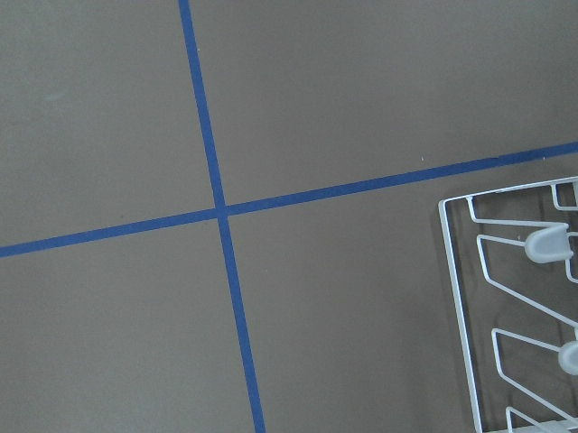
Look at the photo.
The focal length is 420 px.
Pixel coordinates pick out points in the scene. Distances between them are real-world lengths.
point (292,166)–point (468,154) distance = 6.7 in.
point (292,166) distance to camera = 16.1 in.
dist point (110,207) to point (300,214) = 7.4 in.
sensor-to-point (468,154) distance = 15.8 in.
point (159,51) / point (401,295) distance = 13.2 in.
point (110,207) distance to camera = 16.4 in.
distance from camera to point (159,51) = 16.3 in.
point (300,214) camera depth = 16.1 in.
